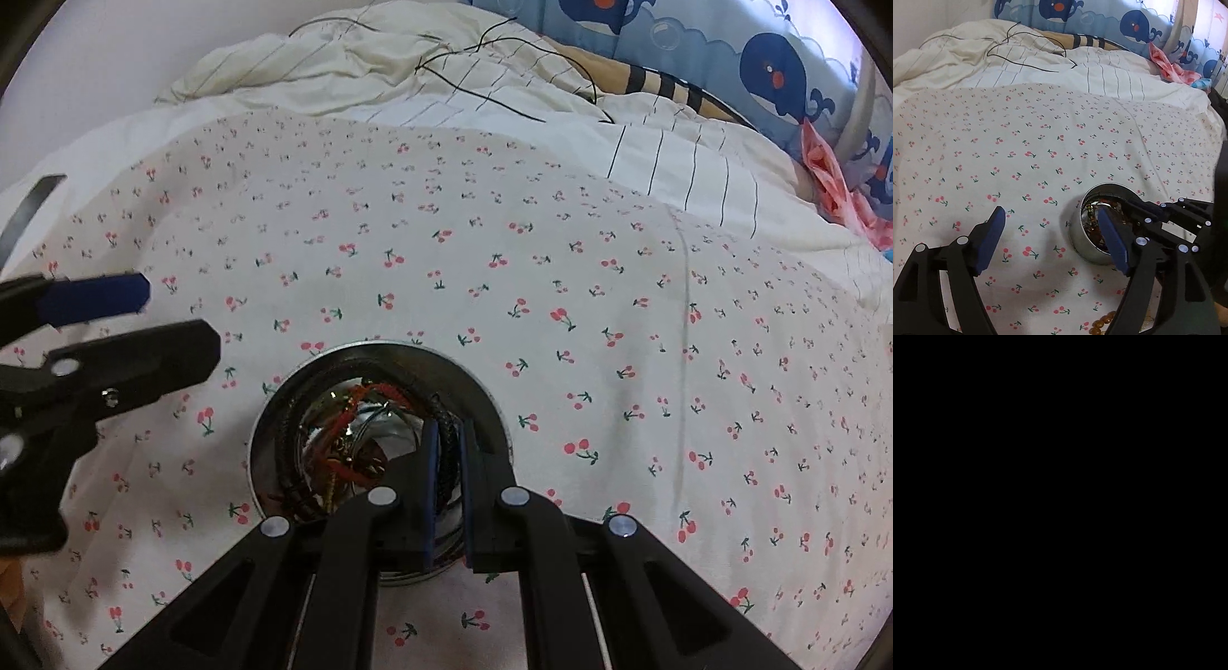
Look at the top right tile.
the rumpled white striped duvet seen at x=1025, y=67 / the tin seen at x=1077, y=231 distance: 53.5 centimeters.
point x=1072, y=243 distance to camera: 18.5 centimeters.
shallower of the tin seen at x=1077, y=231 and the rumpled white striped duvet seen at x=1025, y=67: The tin.
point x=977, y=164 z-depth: 21.7 centimeters.
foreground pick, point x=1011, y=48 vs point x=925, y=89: Point x=925, y=89.
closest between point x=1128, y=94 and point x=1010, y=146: Point x=1010, y=146.
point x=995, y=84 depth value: 39.5 centimeters.
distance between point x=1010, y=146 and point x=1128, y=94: 44.9 centimeters.
